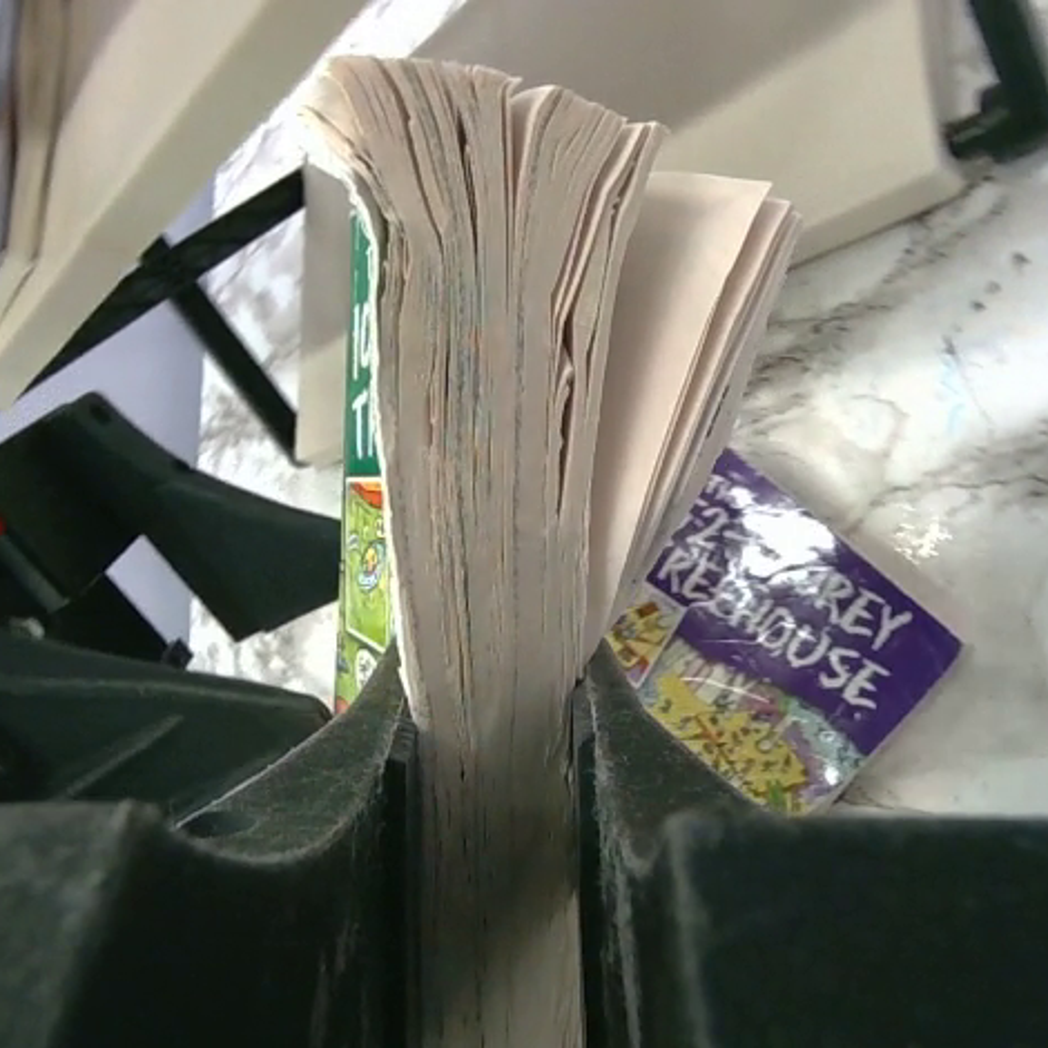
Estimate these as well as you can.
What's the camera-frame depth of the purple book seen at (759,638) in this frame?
~33.0 cm

